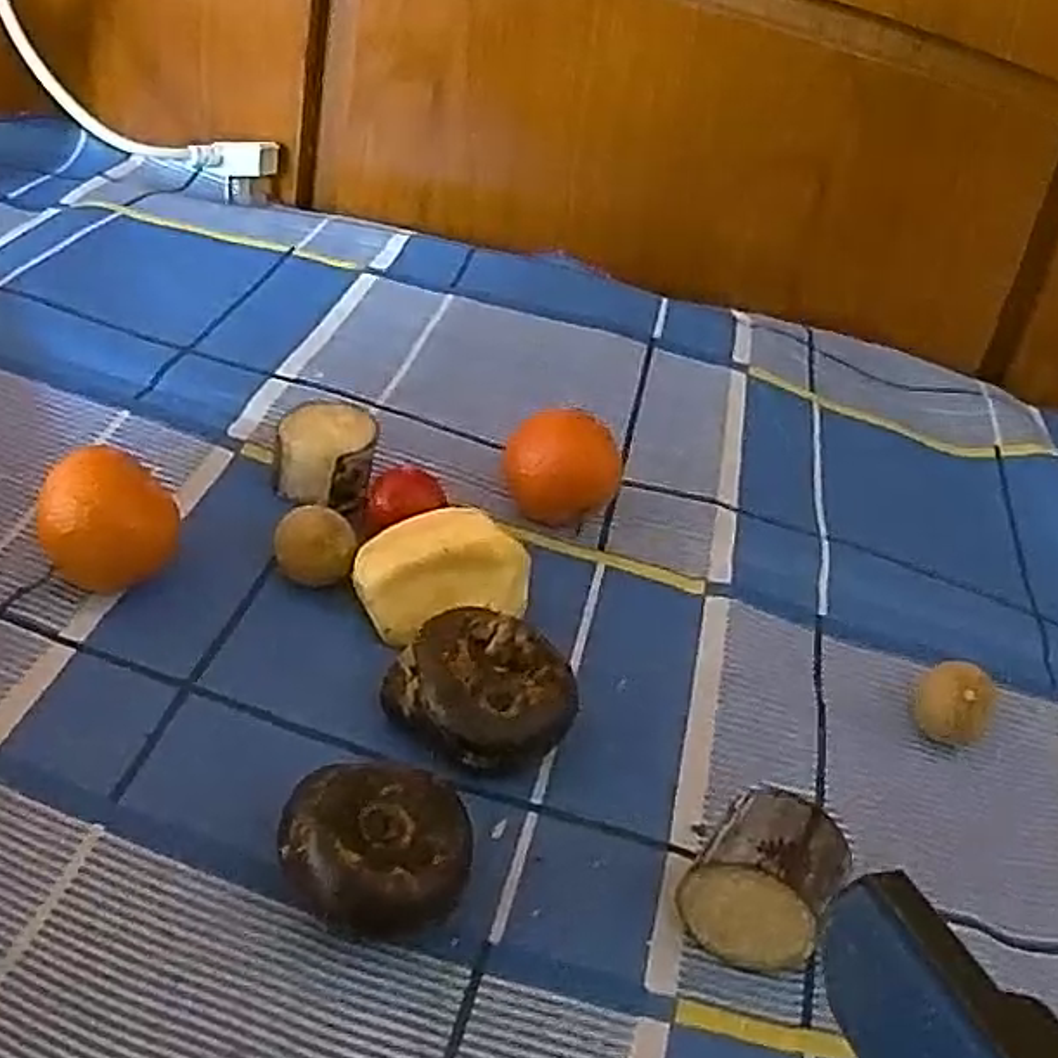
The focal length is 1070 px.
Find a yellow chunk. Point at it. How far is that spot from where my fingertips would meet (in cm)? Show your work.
Where the fingertips would meet: at (398, 855), depth ≈ 12.9 cm
Yellow chunk: at (442, 572), depth ≈ 29.5 cm
Ahead = object depth - fingertip depth = 29.5 - 12.9 = 16.6 cm
Right of the fingertips ≈ 1.3 cm
Down from the fingertips ≈ -3.4 cm
Total distance = √(ahead² + right² + down²) = √(16.6² + 1.3² + (-3.4)²) = 17.0 cm
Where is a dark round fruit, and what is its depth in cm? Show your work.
Location: (373, 844)
Edge pixels: (279, 850), (473, 850)
Size in the image = 473 - 279 = 194 px
Physical size ≈ 4.2 cm
Distance = focal length · physical size / size in the image = 1070 · 4.2 / 194 = 23.2 cm
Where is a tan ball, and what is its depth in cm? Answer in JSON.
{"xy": [312, 546], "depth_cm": 30.3}
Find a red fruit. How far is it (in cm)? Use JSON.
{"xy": [407, 494], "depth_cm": 32.3}
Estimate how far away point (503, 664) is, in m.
0.265
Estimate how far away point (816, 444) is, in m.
0.412
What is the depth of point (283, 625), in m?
0.297
